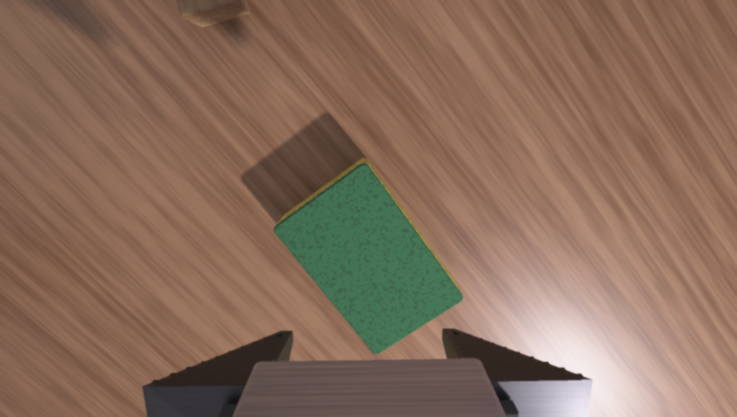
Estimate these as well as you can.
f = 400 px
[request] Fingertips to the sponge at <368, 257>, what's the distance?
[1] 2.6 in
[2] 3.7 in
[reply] 2
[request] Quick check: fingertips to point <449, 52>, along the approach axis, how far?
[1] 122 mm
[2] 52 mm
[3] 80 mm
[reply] 1
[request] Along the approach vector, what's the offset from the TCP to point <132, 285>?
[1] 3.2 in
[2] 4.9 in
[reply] 2
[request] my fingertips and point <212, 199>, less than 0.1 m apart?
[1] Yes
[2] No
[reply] 2
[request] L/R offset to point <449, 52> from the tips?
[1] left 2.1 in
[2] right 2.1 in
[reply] 2
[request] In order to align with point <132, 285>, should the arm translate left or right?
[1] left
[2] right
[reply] 1
